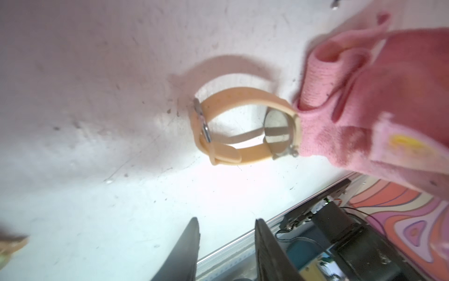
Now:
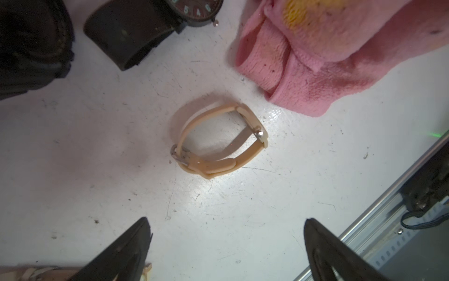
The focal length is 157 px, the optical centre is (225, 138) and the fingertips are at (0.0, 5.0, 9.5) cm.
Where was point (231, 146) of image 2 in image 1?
[238, 136]
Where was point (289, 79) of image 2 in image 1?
[323, 112]
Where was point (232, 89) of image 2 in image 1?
[282, 81]
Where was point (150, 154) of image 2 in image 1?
[152, 82]
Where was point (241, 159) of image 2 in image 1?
[247, 158]
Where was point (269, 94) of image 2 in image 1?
[299, 108]
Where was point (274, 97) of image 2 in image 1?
[304, 115]
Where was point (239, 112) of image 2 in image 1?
[295, 122]
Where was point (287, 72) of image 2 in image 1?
[327, 106]
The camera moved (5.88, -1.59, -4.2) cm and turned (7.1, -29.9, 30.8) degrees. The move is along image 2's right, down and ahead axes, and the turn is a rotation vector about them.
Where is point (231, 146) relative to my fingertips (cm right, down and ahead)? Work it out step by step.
In image 1: (238, 136)
Lens distortion: small
With the camera's turn undone = (238, 136) rotated by (-7.1, 29.9, -30.8) degrees = (331, 124)
Parallax in x = 331 - 231 = 100 px
Pixels from centre = 331 - 225 = 106 px
Depth = (focal length × move right - pixels from centre × move ahead) / parallax = (157 × 5.88 - 106 × (-4.2)) / 100 = (923.16 - (-445.2)) / 100 = 1368.36 / 100 = 13.7 cm
Right of the camera = (x - centre x) × depth / focal length = (231 - 225) × 13.7 / 157 = 0.5 cm
Down from the camera = (y - centre y) × depth / focal length = (146 - 138) × 13.7 / 157 = 0.7 cm
Offset = (right, down, depth) - fingertips = (0.5, 0.7, 13.7) - (0.0, 5.0, 9.5) = (0.5, -4.3, 4.2) cm
Would closing now pinch that exact spot? no
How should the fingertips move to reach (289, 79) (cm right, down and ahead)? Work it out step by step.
In image 1: (323, 112)
Lens distortion: small
With the camera's turn undone = (323, 112) rotated by (-7.1, 29.9, -30.8) degrees = (447, 16)
Parallax in x = 447 - 289 = 158 px
Pixels from centre = 447 - 225 = 222 px
Depth = (focal length × move right - pixels from centre × move ahead) / parallax = (157 × 5.88 - 222 × (-4.2)) / 158 = (923.16 - (-932.4)) / 158 = 1855.56 / 158 = 11.7 cm
Right of the camera ≈ 4.8 cm
Down from the camera ≈ -4.1 cm
Offset = (right, down, depth) - fingertips = (4.8, -4.1, 11.7) - (0.0, 5.0, 9.5) = (4.8, -9.1, 2.2) cm
Would closing now pinch that exact spot? no
